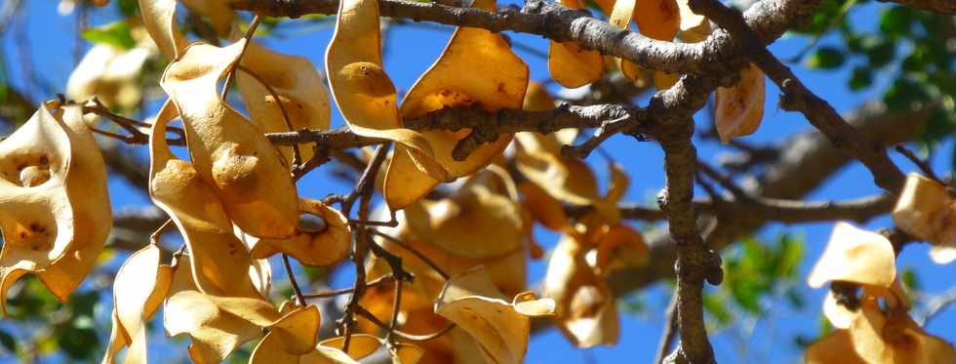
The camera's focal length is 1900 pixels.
max dimension of the dried seed pod at (230, 145) (meters): 0.070
the dried seed pod at (230, 145) real width (meters): 0.025
larger camera distance the twig at (399, 332) or the curled dry pod at (198, 220): twig
